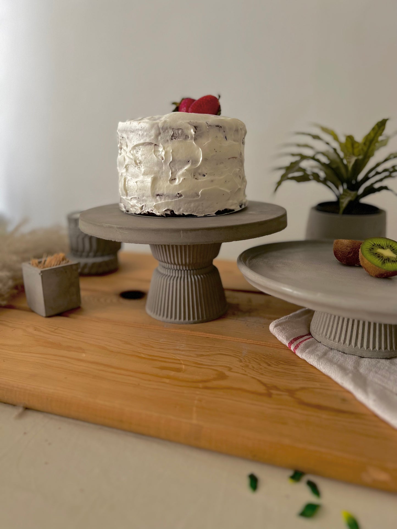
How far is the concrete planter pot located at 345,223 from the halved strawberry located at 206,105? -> 26.5 cm
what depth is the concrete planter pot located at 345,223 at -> 80.6 cm
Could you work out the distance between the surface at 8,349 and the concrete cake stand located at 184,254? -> 23.9 cm
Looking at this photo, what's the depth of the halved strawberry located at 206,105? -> 69.9 cm
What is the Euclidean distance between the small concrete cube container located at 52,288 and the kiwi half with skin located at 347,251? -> 38.1 cm
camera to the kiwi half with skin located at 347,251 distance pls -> 65.4 cm
